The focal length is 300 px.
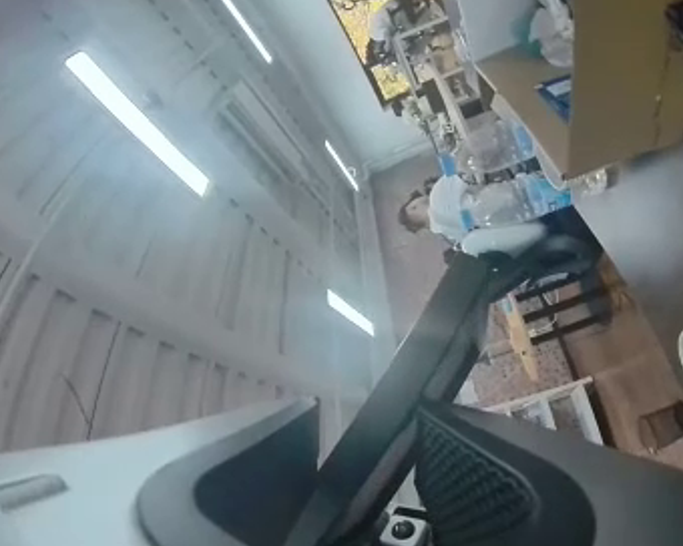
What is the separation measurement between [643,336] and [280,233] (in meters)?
3.591

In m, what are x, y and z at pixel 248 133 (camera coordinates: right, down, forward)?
(-1.165, -1.690, 3.436)

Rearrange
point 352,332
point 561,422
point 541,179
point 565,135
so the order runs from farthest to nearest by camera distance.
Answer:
point 352,332 → point 561,422 → point 541,179 → point 565,135

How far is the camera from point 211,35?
9.750 feet

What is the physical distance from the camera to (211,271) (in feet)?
8.520

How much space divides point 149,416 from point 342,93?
17.506 ft

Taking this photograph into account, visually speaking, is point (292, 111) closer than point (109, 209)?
No

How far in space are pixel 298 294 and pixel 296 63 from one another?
12.520ft

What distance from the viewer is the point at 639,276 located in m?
0.311

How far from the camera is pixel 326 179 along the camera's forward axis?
16.672ft

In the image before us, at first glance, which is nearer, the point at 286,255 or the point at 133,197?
the point at 133,197

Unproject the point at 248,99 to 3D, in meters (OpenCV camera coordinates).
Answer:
(-1.173, -2.096, 3.315)

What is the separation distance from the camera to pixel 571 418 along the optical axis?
2.782 metres

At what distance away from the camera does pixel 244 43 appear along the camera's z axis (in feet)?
12.621

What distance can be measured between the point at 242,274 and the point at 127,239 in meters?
1.186

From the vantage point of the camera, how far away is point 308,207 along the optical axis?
15.098 ft

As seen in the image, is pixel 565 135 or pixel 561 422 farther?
pixel 561 422

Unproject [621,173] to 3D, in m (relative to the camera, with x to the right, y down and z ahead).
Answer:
(0.359, -0.127, 0.282)

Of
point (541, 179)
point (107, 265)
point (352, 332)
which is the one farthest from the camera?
point (352, 332)

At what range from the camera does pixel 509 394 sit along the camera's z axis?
343.1 cm

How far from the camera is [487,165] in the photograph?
13.79 inches

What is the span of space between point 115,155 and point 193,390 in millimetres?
1834

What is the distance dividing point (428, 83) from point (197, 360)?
97.12 inches
